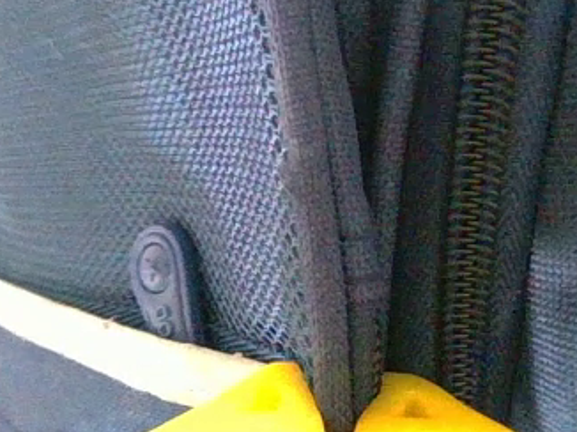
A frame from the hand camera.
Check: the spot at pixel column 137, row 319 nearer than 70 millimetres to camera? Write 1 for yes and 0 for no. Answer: 0
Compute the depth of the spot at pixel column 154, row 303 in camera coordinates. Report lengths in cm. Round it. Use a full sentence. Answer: Along the camera's viewing axis, the spot at pixel column 154, row 303 is 12 centimetres out.
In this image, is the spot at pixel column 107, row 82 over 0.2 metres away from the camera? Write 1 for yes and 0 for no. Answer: 0
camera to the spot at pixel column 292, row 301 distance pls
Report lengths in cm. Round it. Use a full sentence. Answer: In camera coordinates, the spot at pixel column 292, row 301 has a depth of 9 centimetres.
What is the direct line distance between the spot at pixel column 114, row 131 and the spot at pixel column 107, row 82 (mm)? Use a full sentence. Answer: The direct distance between the spot at pixel column 114, row 131 and the spot at pixel column 107, row 82 works out to 8 millimetres.
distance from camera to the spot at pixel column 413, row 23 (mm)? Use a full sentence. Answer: The distance from the camera to the spot at pixel column 413, row 23 is 87 millimetres.
